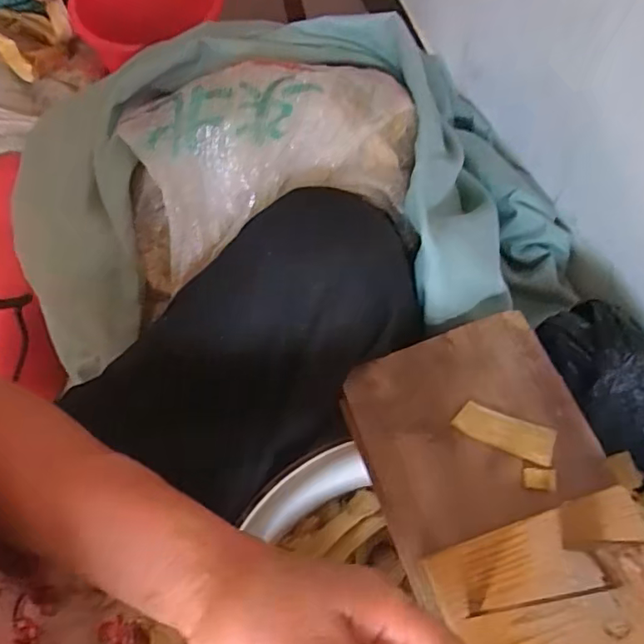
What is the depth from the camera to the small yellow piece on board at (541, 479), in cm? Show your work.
Edges: (521, 479), (556, 479)
True size across the line of sight: about 2.5 cm
Apparent size = 556 - 521 = 35 px
Focal length: about 540 px
Distance from the camera = focal length * true size / apparent size = 540 * 2.5 / 35 = 38.6 cm
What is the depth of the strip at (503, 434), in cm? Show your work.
Edges: (454, 416), (553, 450)
True size across the line of sight: about 7.6 cm
Apparent size = sqrt((553 - 454)^2 + (450 - 416)^2) = 105 px
Distance from the camera = focal length * true size / apparent size = 540 * 7.6 / 105 = 39.1 cm
